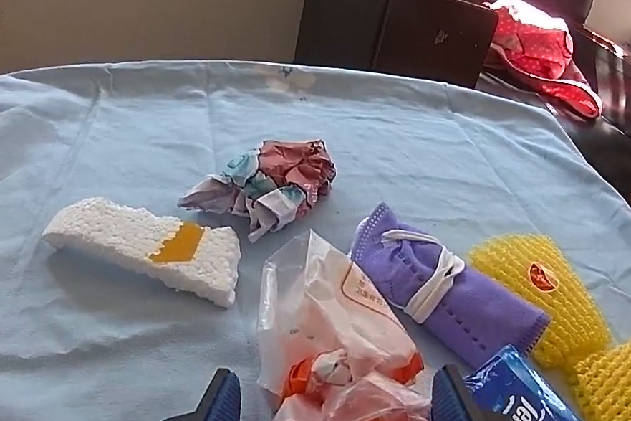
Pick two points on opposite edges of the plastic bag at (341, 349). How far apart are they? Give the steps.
True size ≈ 5.0 cm
Endpoints: (260, 352), (415, 347)
Apparent size = √((415 - 260)² + (352 - 347)²) = 155 px
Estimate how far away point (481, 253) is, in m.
0.225
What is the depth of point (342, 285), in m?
0.147
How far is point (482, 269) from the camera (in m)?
0.220
